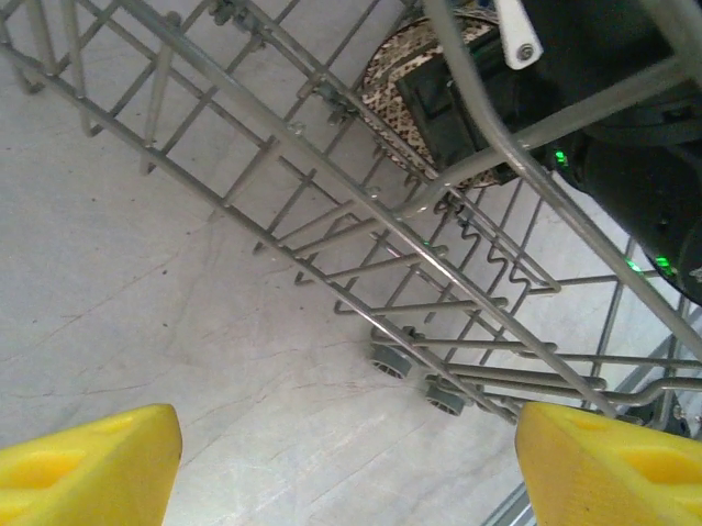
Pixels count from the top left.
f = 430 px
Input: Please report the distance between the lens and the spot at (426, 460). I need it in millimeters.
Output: 307
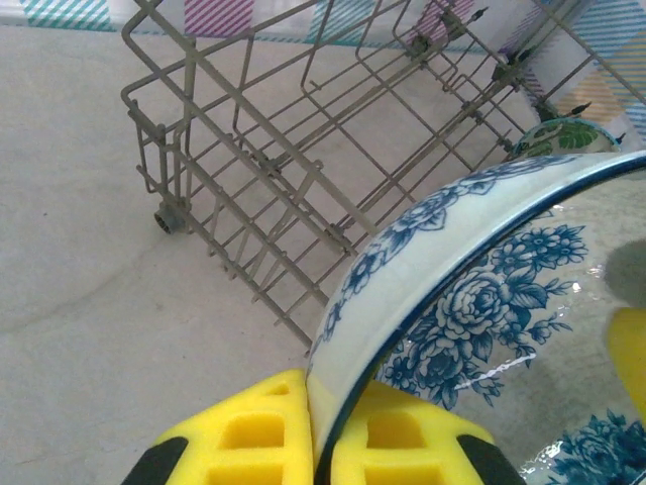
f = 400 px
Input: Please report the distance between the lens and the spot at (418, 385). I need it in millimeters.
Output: 129
